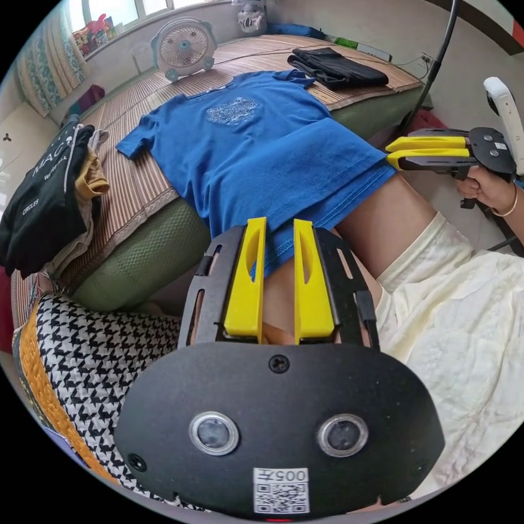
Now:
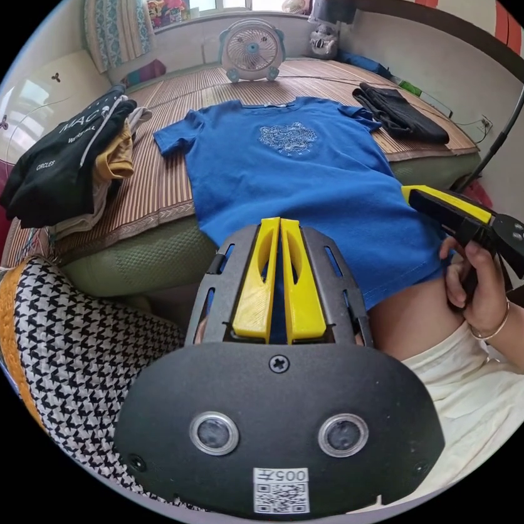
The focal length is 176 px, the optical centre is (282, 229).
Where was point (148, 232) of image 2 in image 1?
[140, 229]
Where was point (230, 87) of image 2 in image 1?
[172, 86]
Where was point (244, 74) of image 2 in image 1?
[182, 71]
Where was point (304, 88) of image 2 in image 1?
[241, 67]
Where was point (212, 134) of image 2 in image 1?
[167, 127]
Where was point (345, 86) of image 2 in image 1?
[280, 56]
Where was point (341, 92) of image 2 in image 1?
[277, 62]
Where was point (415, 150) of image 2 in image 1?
[355, 96]
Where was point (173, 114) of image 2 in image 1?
[127, 126]
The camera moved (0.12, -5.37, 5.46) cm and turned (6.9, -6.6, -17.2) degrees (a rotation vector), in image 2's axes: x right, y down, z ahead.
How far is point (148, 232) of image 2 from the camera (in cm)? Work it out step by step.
In image 1: (140, 229)
Lens distortion: too large to triangulate
Depth ≈ 28.7 cm
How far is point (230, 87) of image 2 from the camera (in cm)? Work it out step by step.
In image 1: (172, 86)
Lens distortion: too large to triangulate
Depth ≈ 64.4 cm
